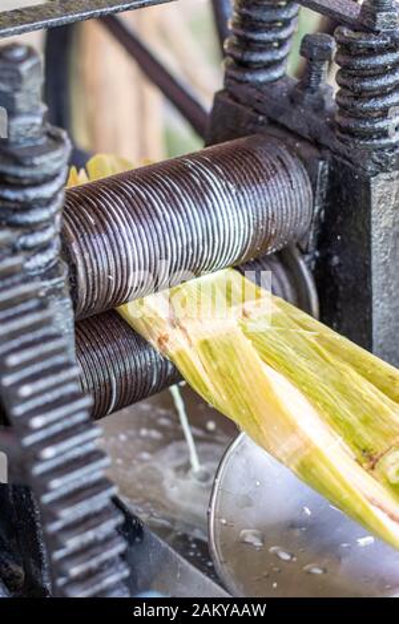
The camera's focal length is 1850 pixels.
[request] Hey, how wide's the metal bolt at (x=315, y=60)?
[reply] 0.02 m.
